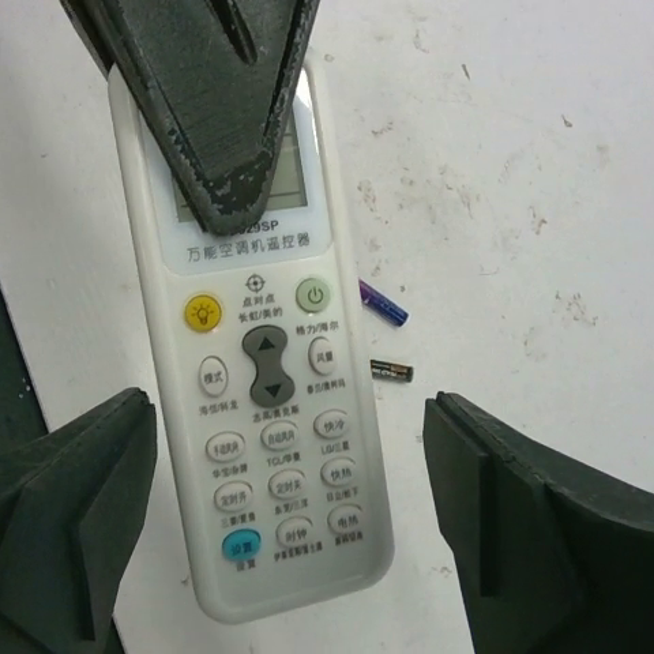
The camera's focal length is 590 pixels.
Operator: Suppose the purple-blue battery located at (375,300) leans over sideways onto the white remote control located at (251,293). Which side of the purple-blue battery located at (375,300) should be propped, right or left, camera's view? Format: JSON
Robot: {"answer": "left"}
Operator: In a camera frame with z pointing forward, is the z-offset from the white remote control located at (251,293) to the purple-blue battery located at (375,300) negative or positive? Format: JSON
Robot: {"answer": "positive"}
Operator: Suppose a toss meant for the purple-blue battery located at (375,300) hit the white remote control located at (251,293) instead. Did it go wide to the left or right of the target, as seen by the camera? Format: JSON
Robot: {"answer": "left"}
